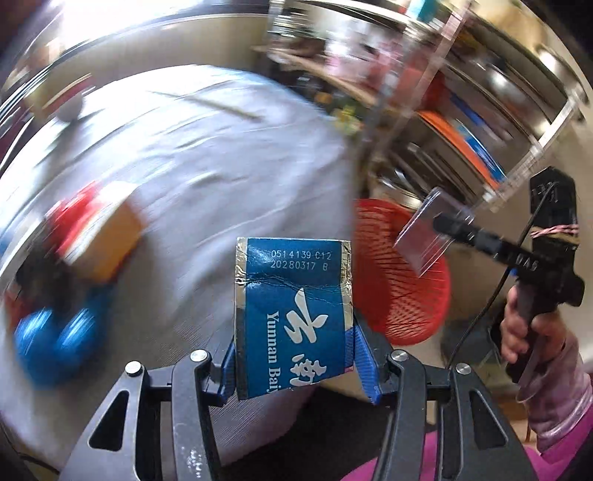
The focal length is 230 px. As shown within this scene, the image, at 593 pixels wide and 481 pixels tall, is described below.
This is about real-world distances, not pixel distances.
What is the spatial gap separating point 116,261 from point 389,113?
70.2 cm

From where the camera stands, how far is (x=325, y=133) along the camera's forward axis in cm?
33.2

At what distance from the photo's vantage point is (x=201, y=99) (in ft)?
1.12

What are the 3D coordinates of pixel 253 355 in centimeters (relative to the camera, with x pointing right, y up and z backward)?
(-1.7, -4.1, -8.5)

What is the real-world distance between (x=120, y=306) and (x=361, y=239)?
0.40 metres

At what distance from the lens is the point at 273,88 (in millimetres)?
411

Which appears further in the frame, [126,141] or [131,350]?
[126,141]

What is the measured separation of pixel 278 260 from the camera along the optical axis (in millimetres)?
98

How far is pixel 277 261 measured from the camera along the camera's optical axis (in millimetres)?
98

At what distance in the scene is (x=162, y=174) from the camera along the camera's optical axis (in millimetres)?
245

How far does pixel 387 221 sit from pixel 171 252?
367mm

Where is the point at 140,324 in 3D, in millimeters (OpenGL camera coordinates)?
(-144, -65, -167)

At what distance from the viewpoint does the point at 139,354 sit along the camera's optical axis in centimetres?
15.5

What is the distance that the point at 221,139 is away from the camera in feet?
0.96

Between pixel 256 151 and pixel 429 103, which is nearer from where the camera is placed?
pixel 256 151

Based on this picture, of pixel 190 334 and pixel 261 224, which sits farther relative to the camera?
pixel 261 224

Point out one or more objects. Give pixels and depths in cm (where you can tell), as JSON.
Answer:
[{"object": "grey-clothed round table", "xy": [222, 148], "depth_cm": 28.6}, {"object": "red mesh basket", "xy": [400, 270]}]

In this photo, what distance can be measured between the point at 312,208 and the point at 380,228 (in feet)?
0.69
